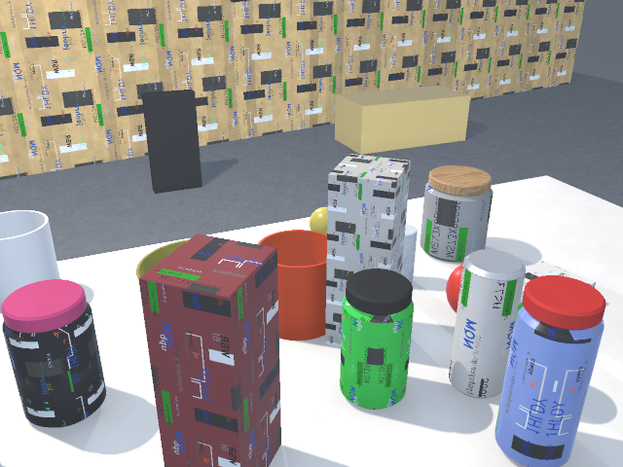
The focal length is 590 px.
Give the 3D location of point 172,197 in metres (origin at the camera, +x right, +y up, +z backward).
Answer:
(-0.617, 0.158, -2.641)

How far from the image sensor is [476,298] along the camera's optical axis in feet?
1.666

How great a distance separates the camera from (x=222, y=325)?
1.216 feet

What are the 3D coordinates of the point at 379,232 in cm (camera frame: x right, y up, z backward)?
(6.3, 0.1, -55.0)

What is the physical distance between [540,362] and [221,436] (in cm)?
23.6

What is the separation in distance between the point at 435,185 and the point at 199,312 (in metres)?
0.472

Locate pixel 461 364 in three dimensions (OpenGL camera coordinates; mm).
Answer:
(139, -121, -543)

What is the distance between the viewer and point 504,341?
52.2 cm

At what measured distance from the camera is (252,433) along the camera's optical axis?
0.431 m

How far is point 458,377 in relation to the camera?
0.551 metres

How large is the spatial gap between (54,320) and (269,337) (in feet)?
0.584

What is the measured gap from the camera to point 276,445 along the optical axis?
48.8cm

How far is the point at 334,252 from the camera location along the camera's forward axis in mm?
576

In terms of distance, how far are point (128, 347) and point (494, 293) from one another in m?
0.374

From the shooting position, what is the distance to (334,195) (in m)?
0.550

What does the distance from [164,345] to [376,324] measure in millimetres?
180

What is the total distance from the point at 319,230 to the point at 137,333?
29.8 cm

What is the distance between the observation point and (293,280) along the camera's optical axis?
60.2 cm
